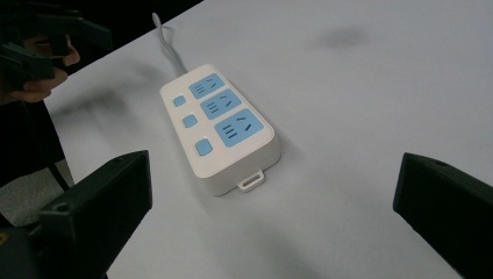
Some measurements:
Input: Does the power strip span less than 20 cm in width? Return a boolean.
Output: true
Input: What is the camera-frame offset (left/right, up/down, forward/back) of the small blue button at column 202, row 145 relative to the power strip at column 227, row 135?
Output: left 2.0 cm; down 0.9 cm; forward 0.0 cm
